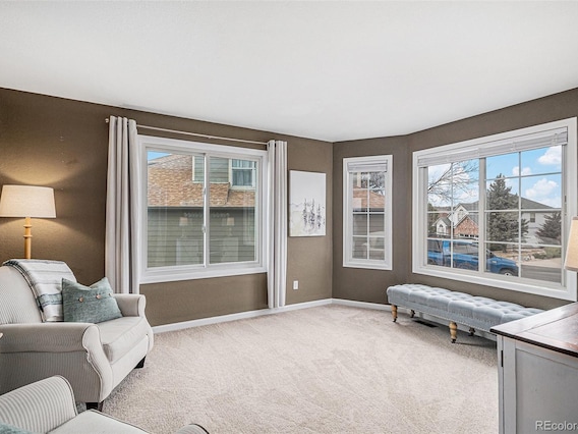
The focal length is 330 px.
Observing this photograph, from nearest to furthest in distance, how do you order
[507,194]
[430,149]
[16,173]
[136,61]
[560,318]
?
[560,318], [136,61], [16,173], [507,194], [430,149]

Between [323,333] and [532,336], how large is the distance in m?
2.47

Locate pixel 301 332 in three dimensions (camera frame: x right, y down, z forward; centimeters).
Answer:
(14, 134, 388)

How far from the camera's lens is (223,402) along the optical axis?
2.38m

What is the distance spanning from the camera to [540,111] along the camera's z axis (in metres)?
3.38

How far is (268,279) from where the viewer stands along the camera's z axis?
14.9ft

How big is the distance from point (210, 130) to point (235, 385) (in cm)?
293

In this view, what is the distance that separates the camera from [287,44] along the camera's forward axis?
2294 millimetres

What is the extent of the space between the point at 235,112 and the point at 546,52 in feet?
9.18

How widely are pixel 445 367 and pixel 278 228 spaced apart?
2452mm

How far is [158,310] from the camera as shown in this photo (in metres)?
3.80

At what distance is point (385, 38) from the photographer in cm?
222

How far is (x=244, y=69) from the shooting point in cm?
270

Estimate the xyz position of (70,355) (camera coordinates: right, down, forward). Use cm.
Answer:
(-139, 88, 207)

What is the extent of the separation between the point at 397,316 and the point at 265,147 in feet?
9.44

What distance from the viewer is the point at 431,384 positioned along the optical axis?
8.82 feet

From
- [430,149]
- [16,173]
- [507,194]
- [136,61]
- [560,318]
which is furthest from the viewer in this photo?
[430,149]

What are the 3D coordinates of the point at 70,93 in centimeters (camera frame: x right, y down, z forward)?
(-213, -121, 317)

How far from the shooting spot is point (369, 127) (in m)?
4.47

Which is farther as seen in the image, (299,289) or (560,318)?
(299,289)

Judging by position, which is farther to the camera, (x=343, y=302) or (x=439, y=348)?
(x=343, y=302)

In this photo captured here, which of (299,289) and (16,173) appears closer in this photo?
(16,173)

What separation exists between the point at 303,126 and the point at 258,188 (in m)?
1.02
